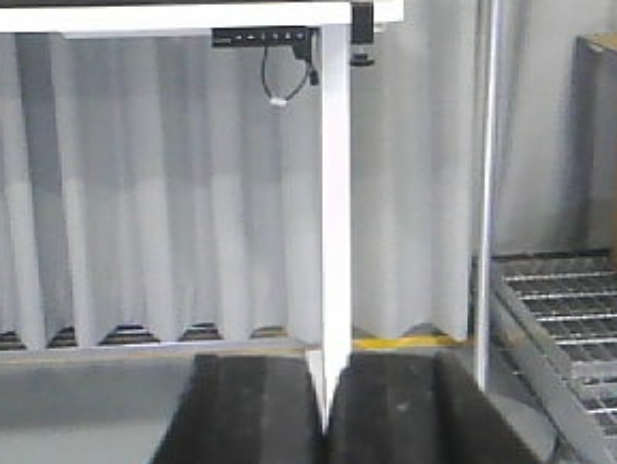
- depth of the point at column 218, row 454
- ~0.3 ft.
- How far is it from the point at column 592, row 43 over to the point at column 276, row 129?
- ~2.3 ft.
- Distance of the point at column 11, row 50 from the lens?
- ~6.9 ft.
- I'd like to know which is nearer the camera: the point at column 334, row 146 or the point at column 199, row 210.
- The point at column 334, row 146.
